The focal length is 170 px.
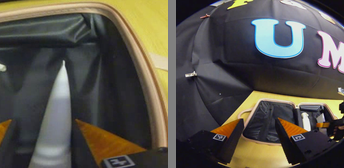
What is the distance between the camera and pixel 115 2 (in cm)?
29.5

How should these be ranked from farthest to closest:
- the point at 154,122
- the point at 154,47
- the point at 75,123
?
1. the point at 154,47
2. the point at 75,123
3. the point at 154,122

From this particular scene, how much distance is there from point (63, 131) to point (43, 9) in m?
0.164

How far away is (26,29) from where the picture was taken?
189mm

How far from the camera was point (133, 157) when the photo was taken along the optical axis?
8.1 cm

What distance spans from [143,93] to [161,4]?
0.320 meters

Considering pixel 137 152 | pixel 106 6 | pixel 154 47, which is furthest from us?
pixel 154 47

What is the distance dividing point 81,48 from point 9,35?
0.097m

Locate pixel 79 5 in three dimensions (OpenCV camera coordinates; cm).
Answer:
(0.0, -11.2, 18.7)

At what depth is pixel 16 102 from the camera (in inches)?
6.53

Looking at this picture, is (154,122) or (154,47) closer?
(154,122)

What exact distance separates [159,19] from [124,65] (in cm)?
19.9

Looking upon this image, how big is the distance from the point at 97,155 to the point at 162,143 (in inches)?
2.05

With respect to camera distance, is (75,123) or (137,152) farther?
(75,123)

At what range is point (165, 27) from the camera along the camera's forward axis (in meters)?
0.262

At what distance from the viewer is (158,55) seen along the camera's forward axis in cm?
22.3

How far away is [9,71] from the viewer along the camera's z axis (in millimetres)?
185

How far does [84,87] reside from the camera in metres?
0.188

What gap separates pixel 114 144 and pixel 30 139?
8.3 centimetres

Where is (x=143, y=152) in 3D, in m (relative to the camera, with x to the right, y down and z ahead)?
(0.040, 0.048, 0.086)

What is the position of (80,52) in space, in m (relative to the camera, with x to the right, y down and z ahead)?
(-0.003, -0.046, 0.210)

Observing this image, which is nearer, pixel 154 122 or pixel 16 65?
pixel 154 122

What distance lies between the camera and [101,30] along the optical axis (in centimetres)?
20.2
